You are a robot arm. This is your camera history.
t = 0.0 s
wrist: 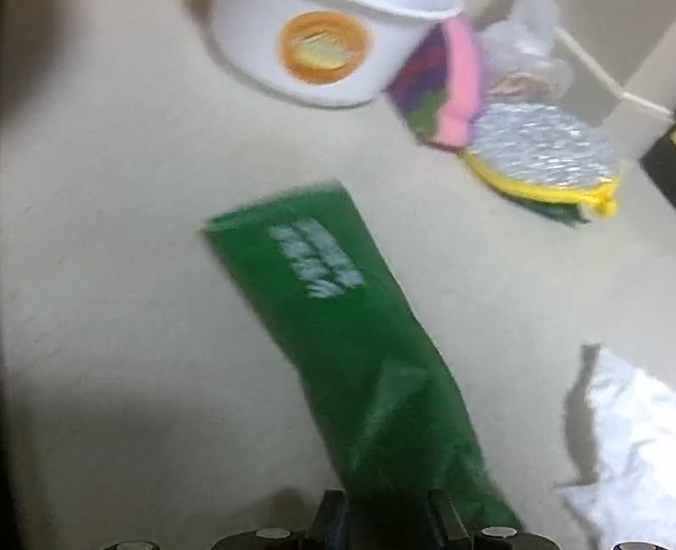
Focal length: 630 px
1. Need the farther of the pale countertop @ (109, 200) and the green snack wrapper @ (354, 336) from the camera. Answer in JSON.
{"result": "pale countertop"}
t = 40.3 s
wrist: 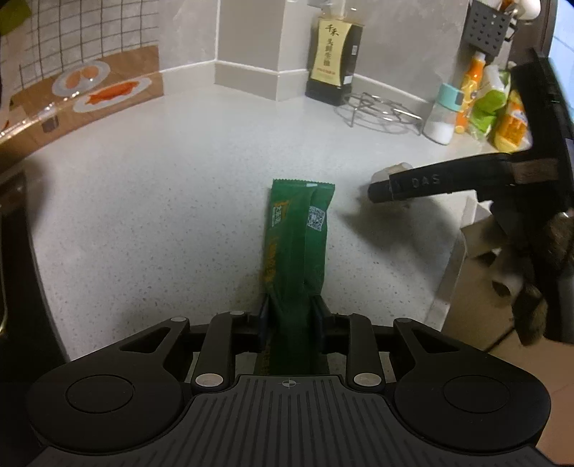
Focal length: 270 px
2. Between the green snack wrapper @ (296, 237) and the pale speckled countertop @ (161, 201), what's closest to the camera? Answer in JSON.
{"result": "green snack wrapper"}
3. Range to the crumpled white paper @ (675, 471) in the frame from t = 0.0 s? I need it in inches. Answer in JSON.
{"result_in": 10.8}
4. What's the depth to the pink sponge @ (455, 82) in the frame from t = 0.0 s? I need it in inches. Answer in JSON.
{"result_in": 13.9}
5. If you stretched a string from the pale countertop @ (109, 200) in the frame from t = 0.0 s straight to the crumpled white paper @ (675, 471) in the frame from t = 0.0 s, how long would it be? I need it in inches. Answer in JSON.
{"result_in": 11.6}
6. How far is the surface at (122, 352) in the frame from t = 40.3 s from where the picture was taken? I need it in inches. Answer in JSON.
{"result_in": 2.5}
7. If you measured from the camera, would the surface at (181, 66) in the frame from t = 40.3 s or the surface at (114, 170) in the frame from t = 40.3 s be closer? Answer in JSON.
{"result": "surface at (114, 170) in the frame from t = 40.3 s"}
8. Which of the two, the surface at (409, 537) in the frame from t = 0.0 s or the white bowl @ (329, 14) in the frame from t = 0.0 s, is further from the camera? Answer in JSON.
{"result": "white bowl @ (329, 14) in the frame from t = 0.0 s"}
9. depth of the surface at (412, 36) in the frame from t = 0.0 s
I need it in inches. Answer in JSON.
{"result_in": 12.8}
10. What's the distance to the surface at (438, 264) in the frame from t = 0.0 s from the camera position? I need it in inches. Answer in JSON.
{"result_in": 11.9}
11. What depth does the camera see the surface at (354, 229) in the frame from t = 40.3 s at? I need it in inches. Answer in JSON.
{"result_in": 9.4}
